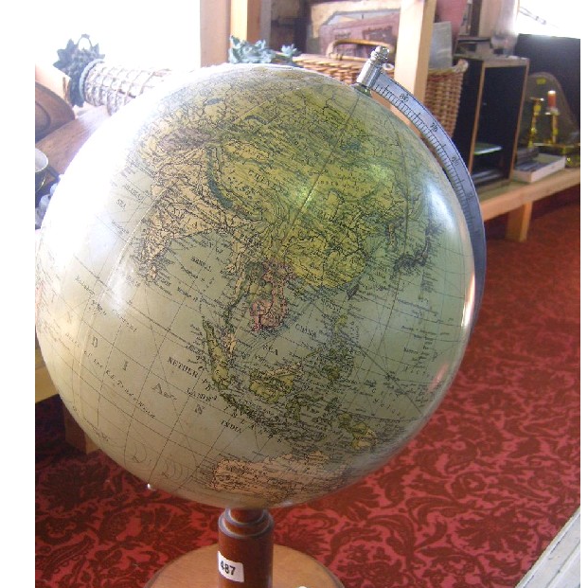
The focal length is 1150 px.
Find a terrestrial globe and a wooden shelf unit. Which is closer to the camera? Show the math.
Terrestrial globe: at (254, 340), depth ≈ 82.4 cm
Wooden shelf unit: at (490, 116), depth ≈ 223.5 cm
Compare the depths: 82.4 < 223.5
Closer to the camera: terrestrial globe
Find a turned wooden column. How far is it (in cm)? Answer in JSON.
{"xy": [244, 563], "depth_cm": 105.4}
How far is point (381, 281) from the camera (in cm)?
83.6
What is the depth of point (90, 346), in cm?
86.1
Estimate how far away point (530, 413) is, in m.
1.615
